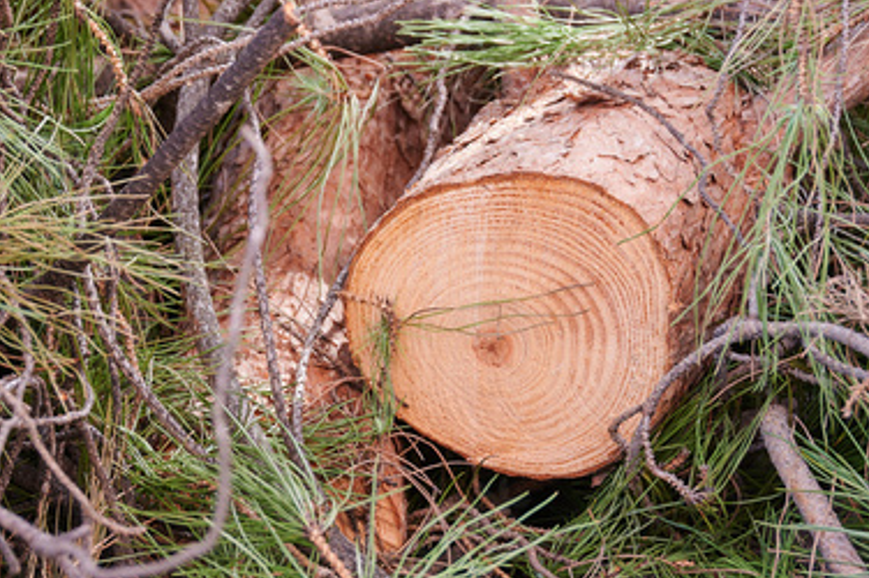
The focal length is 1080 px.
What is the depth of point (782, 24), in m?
0.711
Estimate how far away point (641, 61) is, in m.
0.836
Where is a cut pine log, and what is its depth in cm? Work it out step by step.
Position in the image: (558, 267)
Endpoints: (410, 419), (724, 86)
Apparent size = √((724 − 410)² + (419 − 86)²) = 458 px
Actual size ≈ 32.6 cm
Depth = focal length × actual size ÷ apparent size = 1080 × 32.6 ÷ 458 = 76.9 cm
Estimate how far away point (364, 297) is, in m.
0.807
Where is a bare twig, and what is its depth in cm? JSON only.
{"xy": [814, 502], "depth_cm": 72.3}
